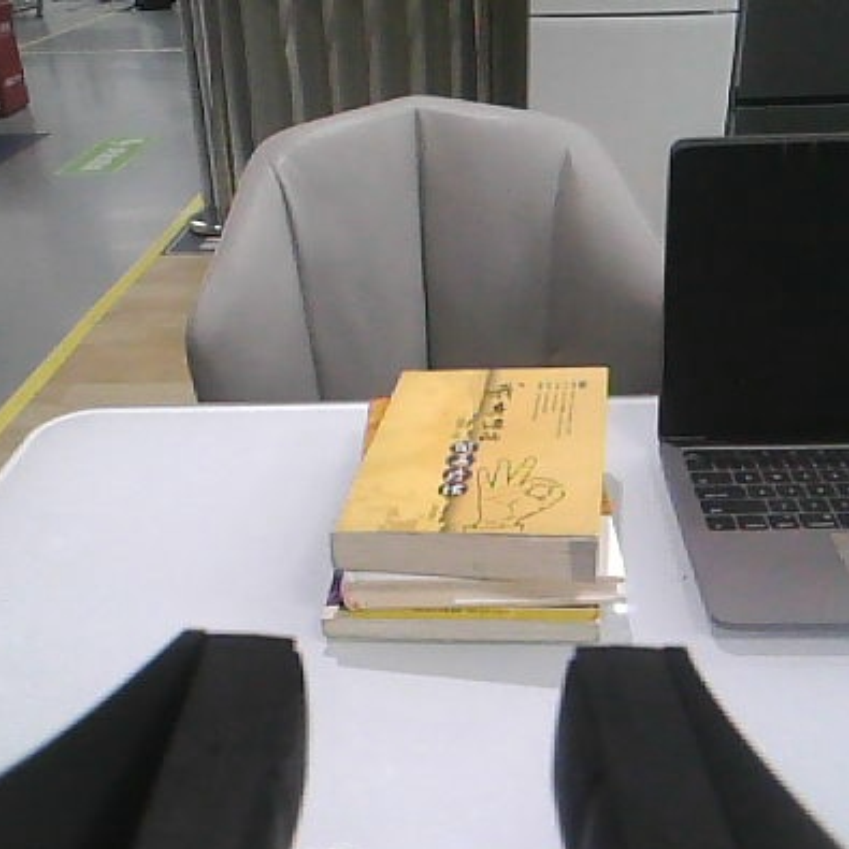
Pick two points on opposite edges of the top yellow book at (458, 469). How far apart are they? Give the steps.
Physical span ≈ 14.4 cm
Endpoints: (362, 465), (603, 475)
Span in the image = √((603 − 362)² + (475 − 465)²) = 241 px
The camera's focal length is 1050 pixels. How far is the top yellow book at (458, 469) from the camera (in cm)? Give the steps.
Depth = focal length × physical span / span in the image = 1050 × 14.4 / 241 = 62.7 cm
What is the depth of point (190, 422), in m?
0.834
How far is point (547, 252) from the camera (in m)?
1.062
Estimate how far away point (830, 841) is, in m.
0.082
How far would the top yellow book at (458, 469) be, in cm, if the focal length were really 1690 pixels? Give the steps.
Depth = focal length × physical span / span in the image = 1690 × 14.4 / 241 = 101.0 cm
